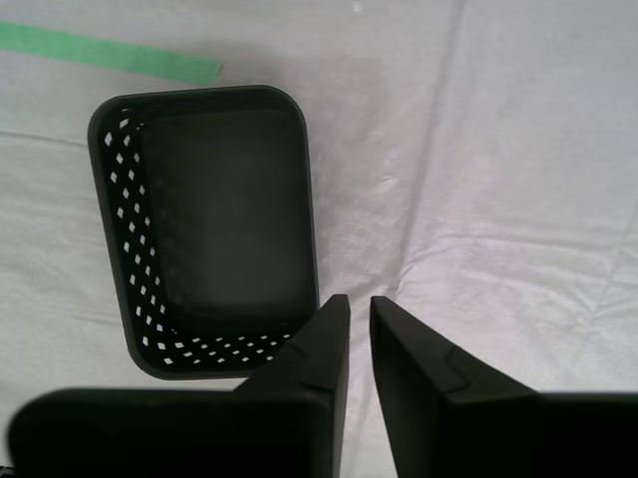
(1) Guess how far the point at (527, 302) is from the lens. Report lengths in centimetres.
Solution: about 31.6 cm
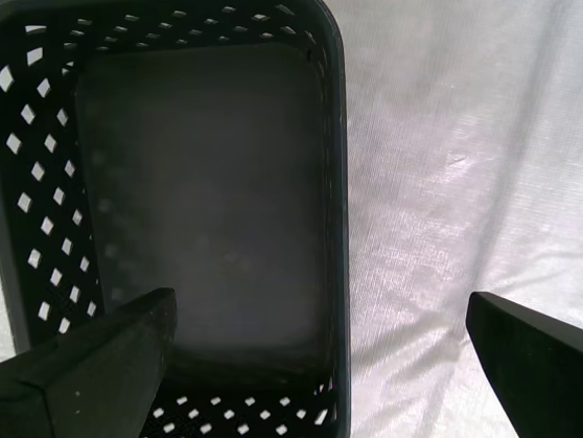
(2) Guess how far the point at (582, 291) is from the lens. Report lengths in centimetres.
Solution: about 19.7 cm
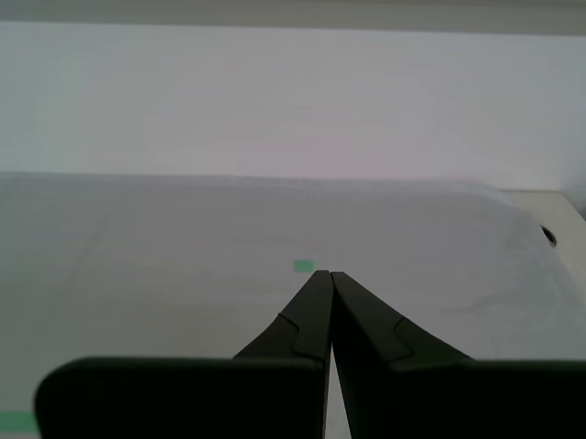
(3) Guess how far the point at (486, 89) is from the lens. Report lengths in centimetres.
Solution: about 47.7 cm
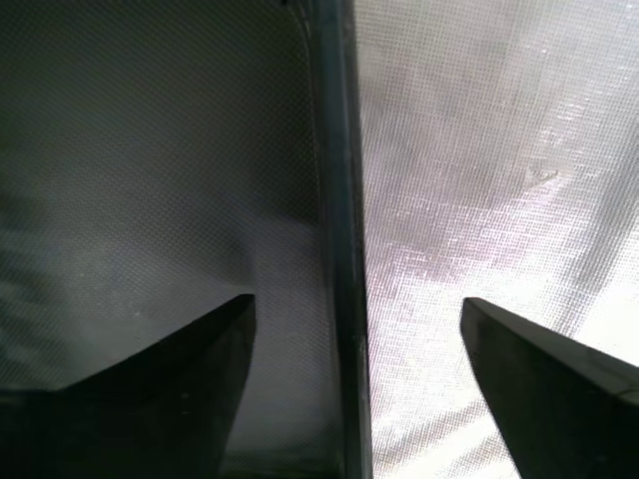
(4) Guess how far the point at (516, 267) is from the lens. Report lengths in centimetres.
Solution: about 11.8 cm
